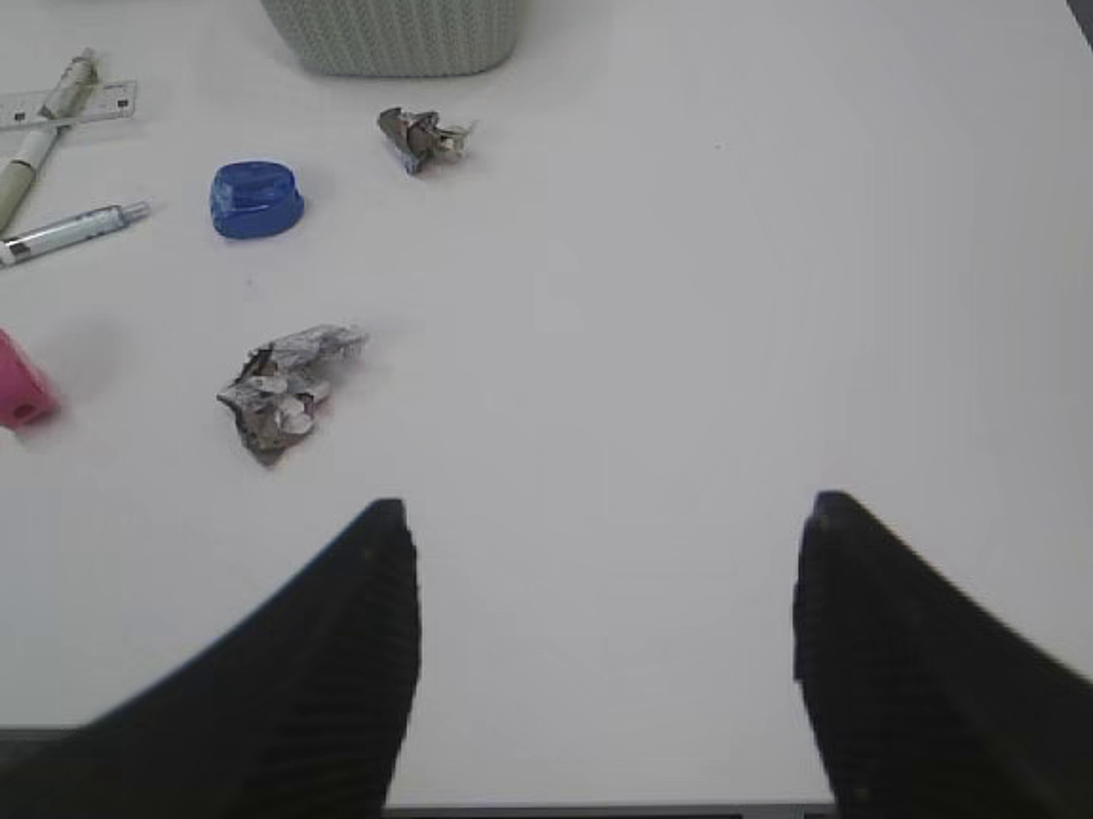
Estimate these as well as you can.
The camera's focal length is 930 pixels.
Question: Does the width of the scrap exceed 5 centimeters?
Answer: no

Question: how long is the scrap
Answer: It comes to about 5.7 centimeters.

